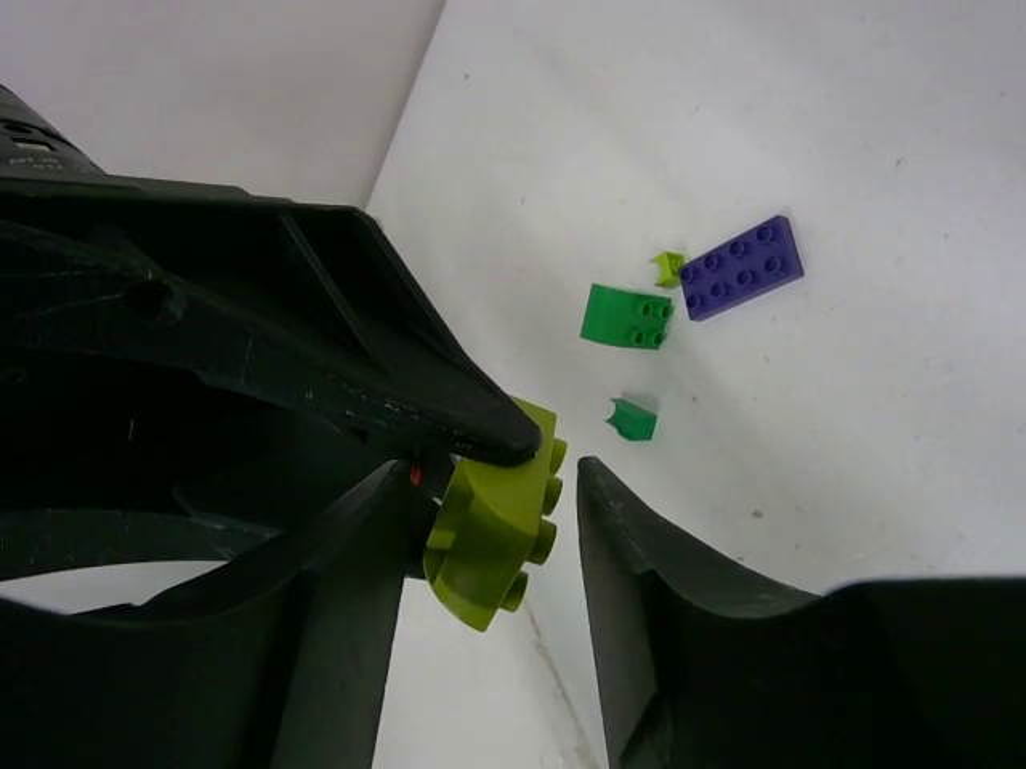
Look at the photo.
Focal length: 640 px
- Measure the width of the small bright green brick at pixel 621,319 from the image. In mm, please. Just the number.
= 31
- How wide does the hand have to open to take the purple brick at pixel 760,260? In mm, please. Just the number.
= 31
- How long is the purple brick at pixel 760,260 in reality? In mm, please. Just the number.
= 62
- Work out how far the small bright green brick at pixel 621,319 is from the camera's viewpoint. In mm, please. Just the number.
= 352
